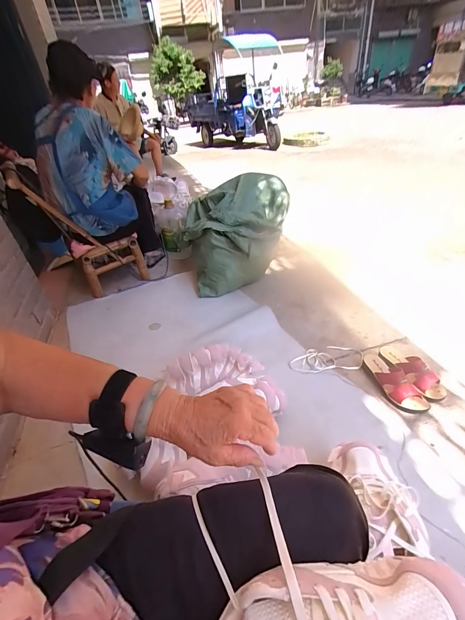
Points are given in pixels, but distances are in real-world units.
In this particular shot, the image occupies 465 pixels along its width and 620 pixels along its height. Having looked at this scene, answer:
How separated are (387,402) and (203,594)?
2.553 ft

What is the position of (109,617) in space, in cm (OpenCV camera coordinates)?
(-9.8, 24.6, 23.2)

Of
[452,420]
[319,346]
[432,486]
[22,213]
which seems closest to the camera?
[432,486]

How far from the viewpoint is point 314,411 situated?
2.886ft

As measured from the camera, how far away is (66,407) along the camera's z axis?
0.294m

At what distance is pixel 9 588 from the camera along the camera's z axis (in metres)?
0.171

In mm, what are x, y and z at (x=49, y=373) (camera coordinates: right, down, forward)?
(-182, 63, 289)

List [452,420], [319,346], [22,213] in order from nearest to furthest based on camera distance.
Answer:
[452,420]
[319,346]
[22,213]

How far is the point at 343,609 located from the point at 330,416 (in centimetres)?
67.0

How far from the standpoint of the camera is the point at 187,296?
1404 mm

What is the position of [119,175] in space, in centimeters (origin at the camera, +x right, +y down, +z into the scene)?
(-47.2, -56.3, 121.9)

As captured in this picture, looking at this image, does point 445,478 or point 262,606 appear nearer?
point 262,606

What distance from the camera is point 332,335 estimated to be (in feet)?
3.690

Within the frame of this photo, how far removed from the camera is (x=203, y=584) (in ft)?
0.903

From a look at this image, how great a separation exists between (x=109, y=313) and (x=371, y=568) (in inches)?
50.87

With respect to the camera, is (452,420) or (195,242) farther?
(195,242)

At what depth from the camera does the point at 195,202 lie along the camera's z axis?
4.959ft

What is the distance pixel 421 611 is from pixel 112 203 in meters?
1.399

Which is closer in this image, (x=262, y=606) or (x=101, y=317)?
(x=262, y=606)

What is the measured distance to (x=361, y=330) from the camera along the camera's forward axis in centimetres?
115.1

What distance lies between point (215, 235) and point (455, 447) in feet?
3.457

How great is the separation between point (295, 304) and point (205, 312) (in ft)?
1.323

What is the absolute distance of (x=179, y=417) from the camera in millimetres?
294
